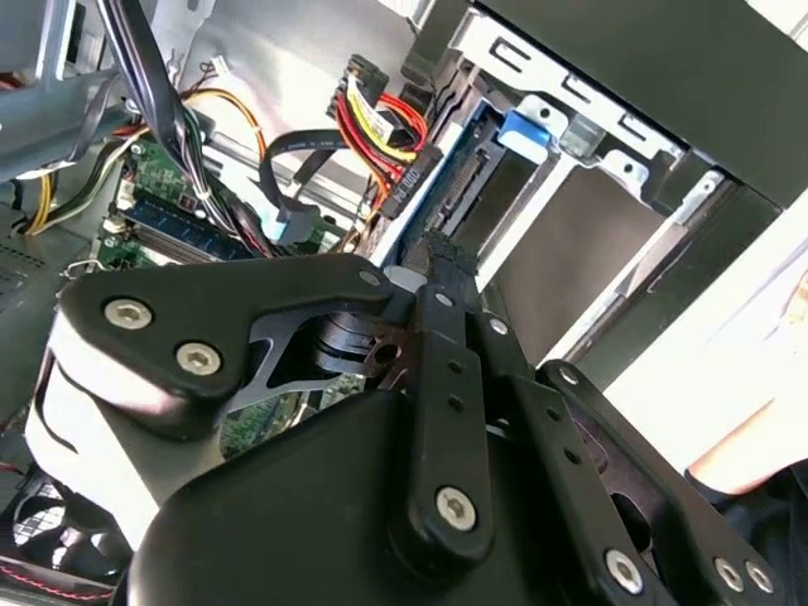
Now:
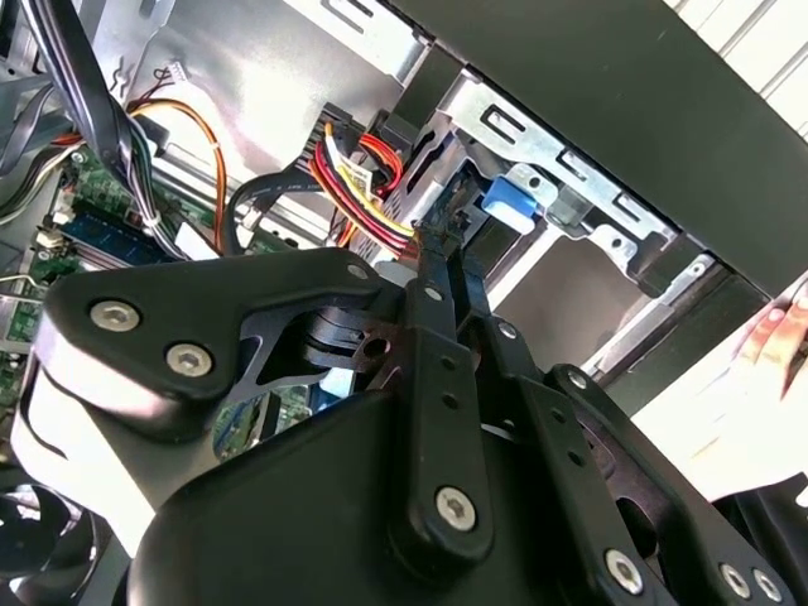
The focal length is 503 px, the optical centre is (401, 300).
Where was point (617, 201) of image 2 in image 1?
[623, 122]
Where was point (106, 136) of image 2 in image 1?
[164, 113]
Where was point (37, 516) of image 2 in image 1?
hidden
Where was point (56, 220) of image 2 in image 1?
[119, 206]
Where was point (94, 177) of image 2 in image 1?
[150, 167]
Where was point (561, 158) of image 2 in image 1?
[566, 83]
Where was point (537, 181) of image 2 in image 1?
[547, 112]
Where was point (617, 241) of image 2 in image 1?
[629, 167]
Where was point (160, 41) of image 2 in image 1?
[205, 36]
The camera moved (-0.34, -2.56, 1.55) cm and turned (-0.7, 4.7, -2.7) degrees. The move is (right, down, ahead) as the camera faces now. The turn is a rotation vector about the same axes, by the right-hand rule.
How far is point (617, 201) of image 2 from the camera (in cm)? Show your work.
Same point in image 1: (623, 122)
Lens distortion: small
Corrected for the turn = (623, 122) rotated by (0.7, -4.7, 2.7) degrees = (584, 130)
Disparity in y = 130 - 201 = -71 px
Pixels from centre = 130 - 300 = -170 px
Depth = (focal length * move down - pixels from centre * move ahead) / disparity = (503 * (-2.56) - (-170) * 1.55) / (-71) = (-1287.68 - (-263.5)) / (-71) = -1024.18 / (-71) = 14.4 cm
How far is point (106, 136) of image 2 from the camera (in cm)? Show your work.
Same point in image 1: (164, 113)
Lens distortion: small
Corrected for the turn = (164, 113) rotated by (0.7, -4.7, 2.7) degrees = (120, 85)
Disparity in y = 85 - 136 = -51 px
Pixels from centre = 85 - 300 = -215 px
Depth = (focal length * move down - pixels from centre * move ahead) / disparity = (503 * (-2.56) - (-215) * 1.55) / (-51) = (-1287.68 - (-333.25)) / (-51) = -954.43 / (-51) = 18.7 cm
